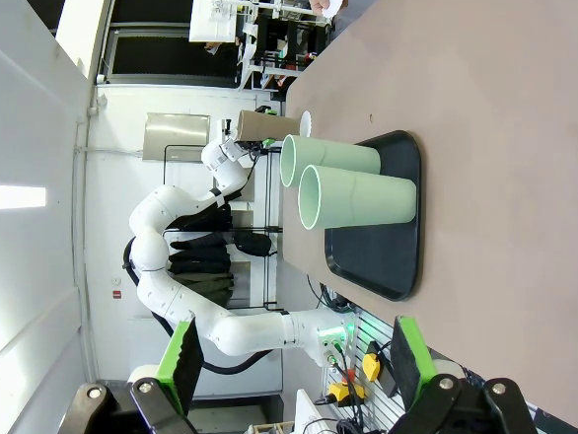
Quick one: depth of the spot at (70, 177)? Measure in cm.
338.8 cm
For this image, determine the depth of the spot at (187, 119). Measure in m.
4.178 m
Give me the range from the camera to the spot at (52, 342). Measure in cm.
268.1 cm
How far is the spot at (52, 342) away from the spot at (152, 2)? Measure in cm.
426.8 cm
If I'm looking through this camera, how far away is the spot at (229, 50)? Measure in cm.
436.6 cm
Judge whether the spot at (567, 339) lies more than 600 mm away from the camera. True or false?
false
